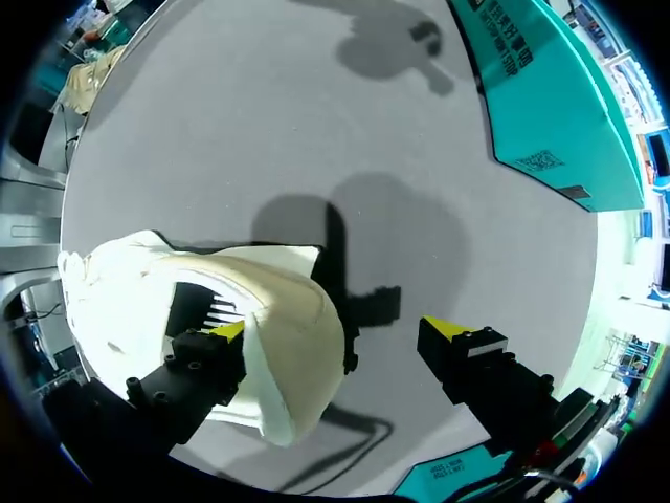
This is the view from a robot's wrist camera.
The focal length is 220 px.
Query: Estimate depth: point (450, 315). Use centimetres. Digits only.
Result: 17.2
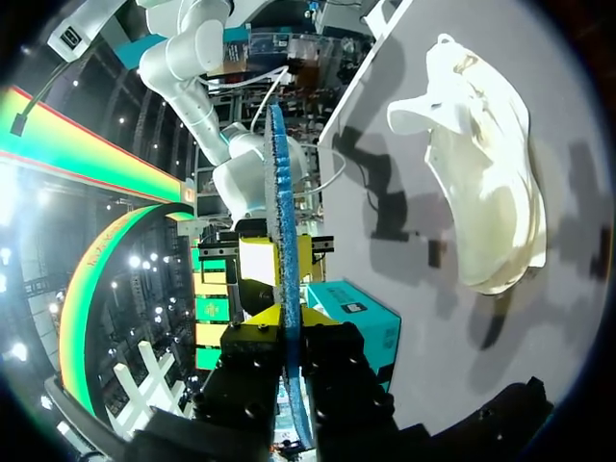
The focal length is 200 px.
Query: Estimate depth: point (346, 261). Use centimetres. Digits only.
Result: 70.3
